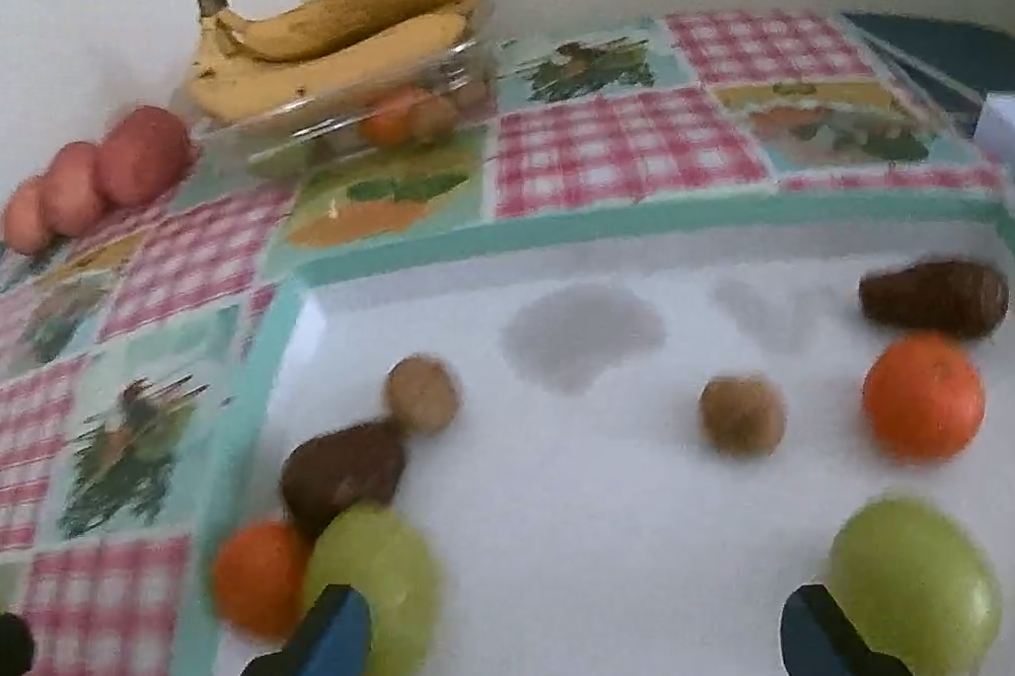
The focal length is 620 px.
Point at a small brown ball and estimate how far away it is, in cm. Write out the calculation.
Position in the image: (739, 410)
Opposite edges: (700, 416), (785, 416)
Size in the image = 785 - 700 = 85 px
True size ≈ 2.5 cm
Depth = focal length * true size / size in the image = 620 * 2.5 / 85 = 18.2 cm
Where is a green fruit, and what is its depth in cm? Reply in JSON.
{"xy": [920, 593], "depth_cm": 12.3}
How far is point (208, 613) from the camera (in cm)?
15.9
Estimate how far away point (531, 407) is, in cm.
20.4
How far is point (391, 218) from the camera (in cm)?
27.4
